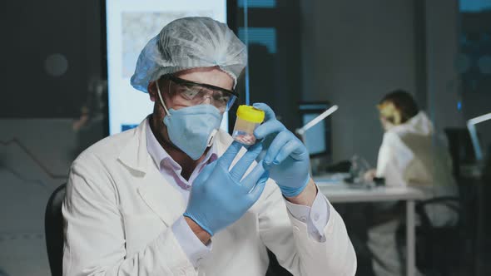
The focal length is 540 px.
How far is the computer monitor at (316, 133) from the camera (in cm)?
336.5
